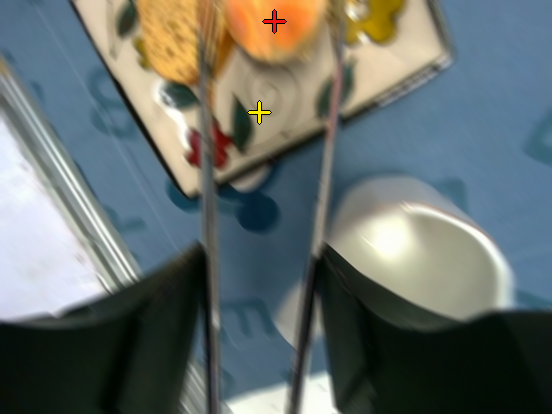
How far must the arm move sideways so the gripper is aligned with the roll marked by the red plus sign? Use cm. Right by 0.5 cm.
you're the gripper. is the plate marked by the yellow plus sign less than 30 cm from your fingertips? Yes.
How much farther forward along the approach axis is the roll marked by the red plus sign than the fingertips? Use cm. 10.5 cm.
